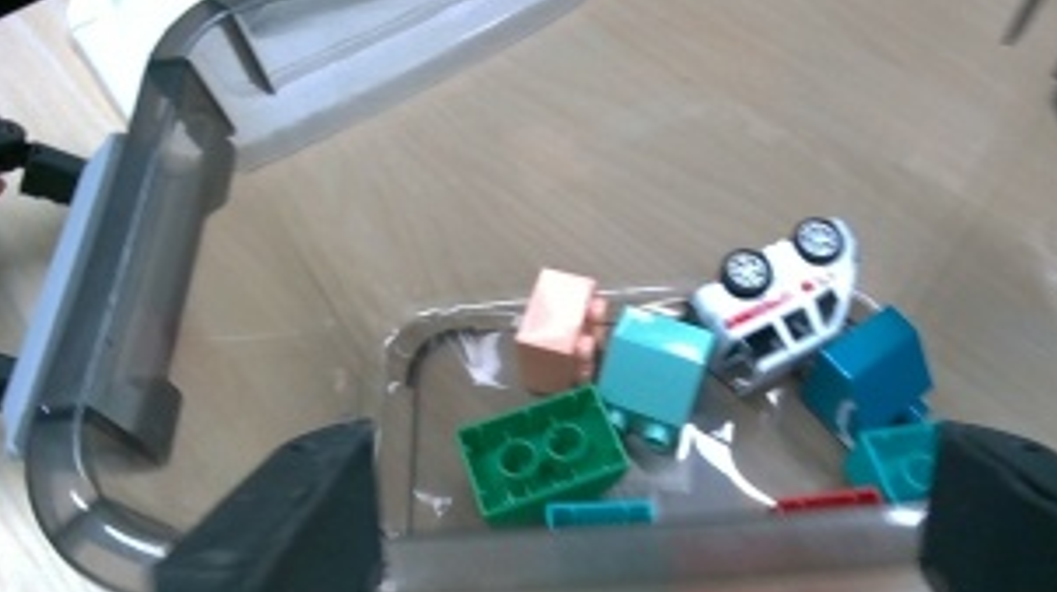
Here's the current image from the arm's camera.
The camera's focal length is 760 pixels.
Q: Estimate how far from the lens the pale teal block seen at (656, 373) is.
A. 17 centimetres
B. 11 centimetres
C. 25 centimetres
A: C
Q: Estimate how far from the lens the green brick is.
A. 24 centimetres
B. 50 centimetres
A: A
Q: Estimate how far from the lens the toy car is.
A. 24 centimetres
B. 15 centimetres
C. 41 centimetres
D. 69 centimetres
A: A
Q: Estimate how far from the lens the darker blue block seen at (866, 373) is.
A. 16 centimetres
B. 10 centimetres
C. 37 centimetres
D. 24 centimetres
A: D
